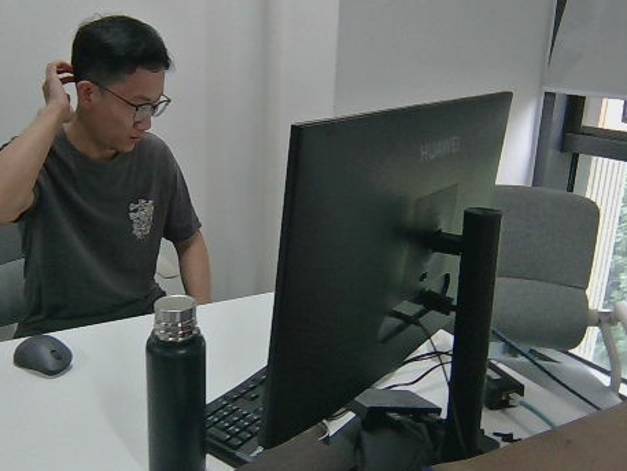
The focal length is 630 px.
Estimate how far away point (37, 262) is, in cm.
143.5
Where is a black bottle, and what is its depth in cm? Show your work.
Location: (177, 346)
Opposite edges: (147, 392), (205, 392)
Span in pixels = 205 - 147 = 58 px
True span ≈ 6.6 cm
Depth = focal length × true span / span in pixels = 630 × 6.6 / 58 = 71.7 cm
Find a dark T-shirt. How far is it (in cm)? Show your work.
Location: (98, 220)
Opposite edges: (22, 232), (193, 234)
Span in pixels = √((193 - 22)² + (234 - 232)²) = 171 px
True span ≈ 42.5 cm
Depth = focal length × true span / span in pixels = 630 × 42.5 / 171 = 156.6 cm
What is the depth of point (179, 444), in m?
0.73
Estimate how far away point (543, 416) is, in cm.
84.5
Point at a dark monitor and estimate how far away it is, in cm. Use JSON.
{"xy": [377, 181], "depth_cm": 61.9}
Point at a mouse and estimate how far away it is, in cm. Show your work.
Location: (40, 353)
Opposite edges: (17, 345), (71, 363)
Span in pixels = √((71 - 17)² + (363 - 345)²) = 57 px
True span ≈ 9.6 cm
Depth = focal length × true span / span in pixels = 630 × 9.6 / 57 = 106.1 cm
